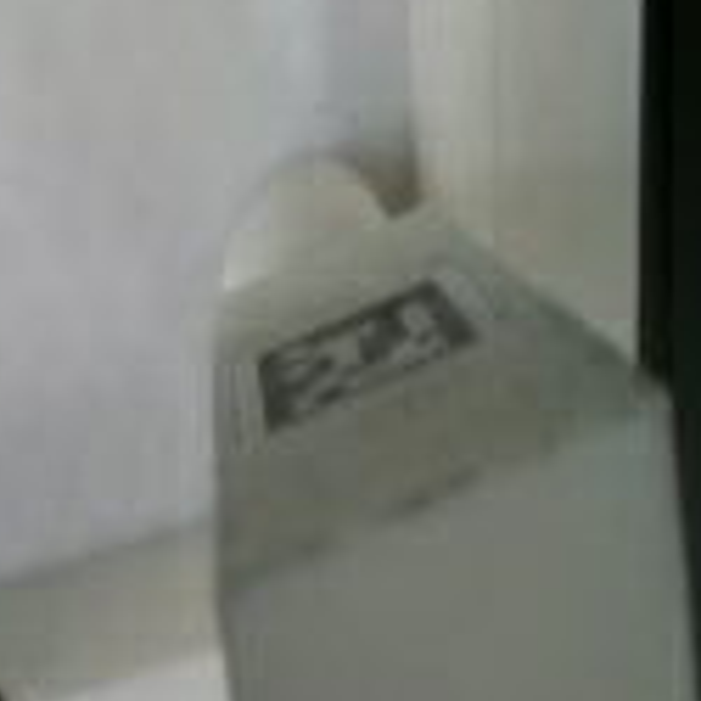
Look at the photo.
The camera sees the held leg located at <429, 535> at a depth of 7.0 cm.
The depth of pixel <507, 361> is 8.5 cm.
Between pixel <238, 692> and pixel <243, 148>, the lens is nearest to pixel <238, 692>.
